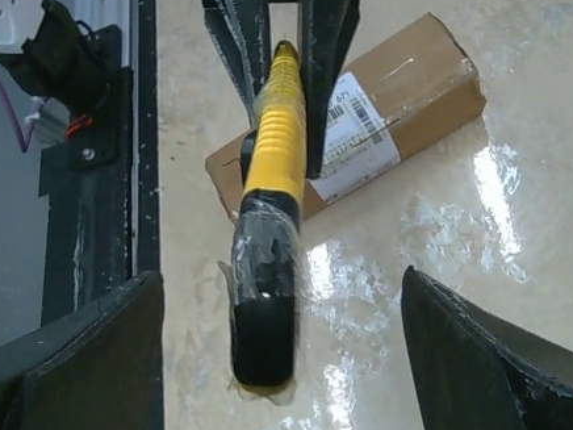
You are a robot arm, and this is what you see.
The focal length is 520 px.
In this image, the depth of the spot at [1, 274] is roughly 0.61 meters.
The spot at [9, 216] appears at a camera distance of 0.64 meters.
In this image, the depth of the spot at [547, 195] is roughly 0.42 meters.
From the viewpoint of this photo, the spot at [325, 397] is 0.43 meters away.
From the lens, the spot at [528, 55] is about 0.46 meters away.
